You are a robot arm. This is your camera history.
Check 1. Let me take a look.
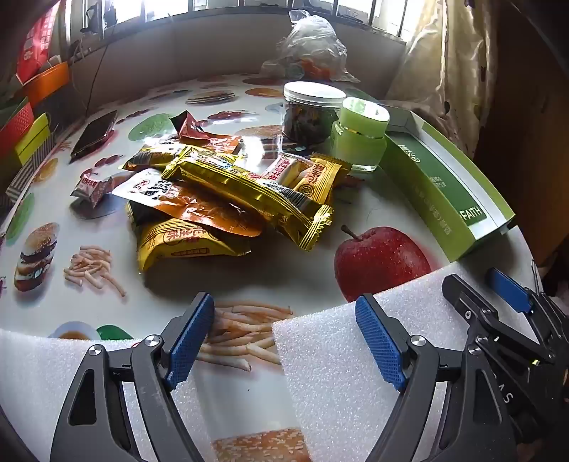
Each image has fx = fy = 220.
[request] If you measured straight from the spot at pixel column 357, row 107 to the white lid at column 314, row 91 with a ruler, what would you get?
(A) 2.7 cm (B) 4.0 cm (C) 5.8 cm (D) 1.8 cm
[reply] C
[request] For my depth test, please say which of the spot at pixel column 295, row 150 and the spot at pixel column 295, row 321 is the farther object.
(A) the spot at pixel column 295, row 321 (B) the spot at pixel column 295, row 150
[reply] B
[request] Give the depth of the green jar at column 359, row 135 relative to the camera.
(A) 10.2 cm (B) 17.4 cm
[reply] B
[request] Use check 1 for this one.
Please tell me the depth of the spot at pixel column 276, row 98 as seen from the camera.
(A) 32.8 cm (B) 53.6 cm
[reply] A
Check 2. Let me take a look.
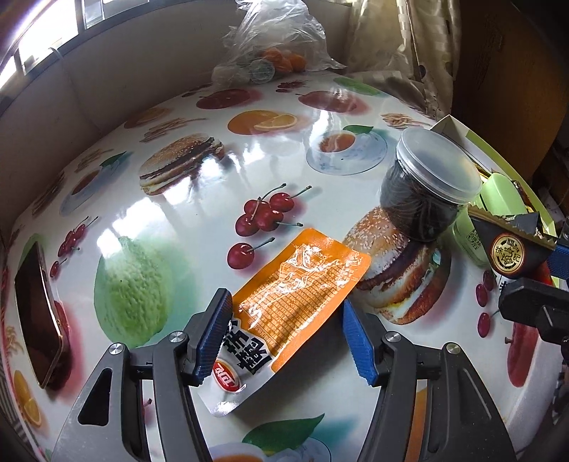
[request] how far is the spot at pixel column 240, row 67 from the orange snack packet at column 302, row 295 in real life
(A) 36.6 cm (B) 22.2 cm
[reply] A
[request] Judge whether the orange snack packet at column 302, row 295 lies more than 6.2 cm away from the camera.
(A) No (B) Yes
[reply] B
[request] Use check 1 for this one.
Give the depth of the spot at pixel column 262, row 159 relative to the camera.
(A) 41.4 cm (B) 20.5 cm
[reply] B
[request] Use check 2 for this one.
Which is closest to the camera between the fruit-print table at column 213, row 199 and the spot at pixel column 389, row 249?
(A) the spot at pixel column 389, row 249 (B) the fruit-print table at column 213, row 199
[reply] A
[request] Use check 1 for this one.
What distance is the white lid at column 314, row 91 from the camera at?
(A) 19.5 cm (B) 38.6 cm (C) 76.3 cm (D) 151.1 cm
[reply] A
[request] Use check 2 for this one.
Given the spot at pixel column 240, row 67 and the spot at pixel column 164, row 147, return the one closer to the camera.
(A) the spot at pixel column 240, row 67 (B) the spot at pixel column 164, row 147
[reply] B
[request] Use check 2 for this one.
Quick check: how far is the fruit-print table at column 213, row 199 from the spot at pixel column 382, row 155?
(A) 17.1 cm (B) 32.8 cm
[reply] A
